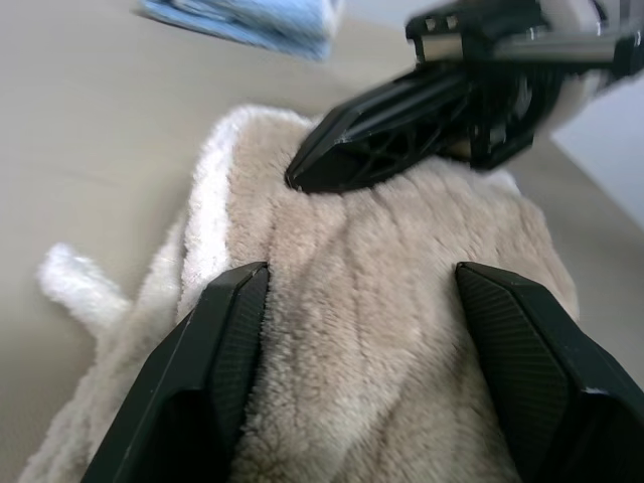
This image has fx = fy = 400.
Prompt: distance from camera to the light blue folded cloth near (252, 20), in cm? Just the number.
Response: 36.4

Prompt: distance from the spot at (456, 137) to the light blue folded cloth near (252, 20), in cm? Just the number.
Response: 29.9

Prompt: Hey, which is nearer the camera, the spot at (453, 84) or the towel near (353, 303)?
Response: towel near (353, 303)

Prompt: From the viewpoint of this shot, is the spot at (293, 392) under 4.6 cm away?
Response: no

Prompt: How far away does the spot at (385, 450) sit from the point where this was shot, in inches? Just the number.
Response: 2.8

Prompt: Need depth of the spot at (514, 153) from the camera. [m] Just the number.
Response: 0.154

